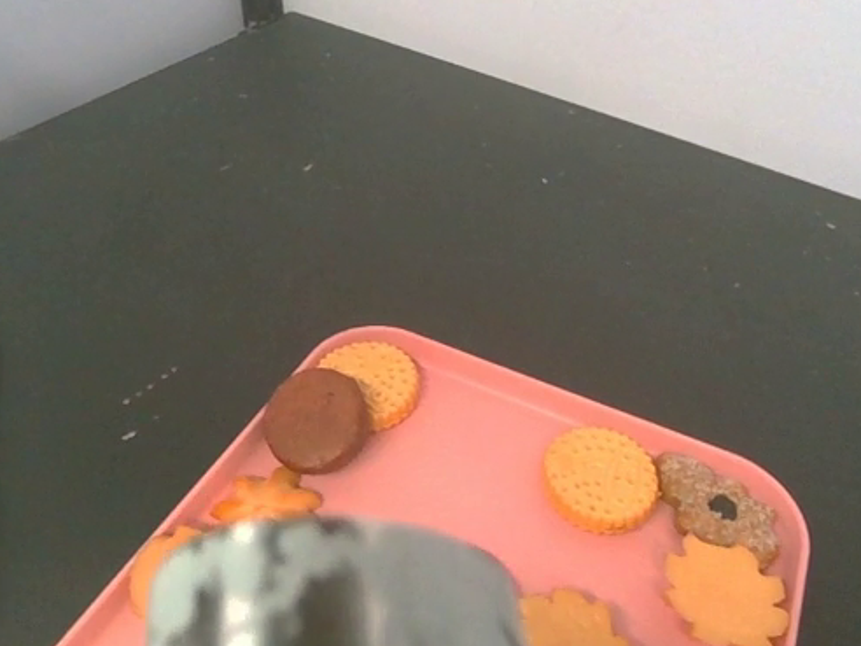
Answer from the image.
1. If this photo were printed on thin paper and viewed through the back against a light, would the orange cookie at x=601, y=480 appear to the right or left of the dark brown cookie at x=317, y=419? Answer in JSON.
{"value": "left"}
2. Which way would you flick the dark brown cookie at x=317, y=419, left or right from the camera's view, to widen its gap to the orange cookie at x=601, y=480? Answer in JSON.
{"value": "left"}
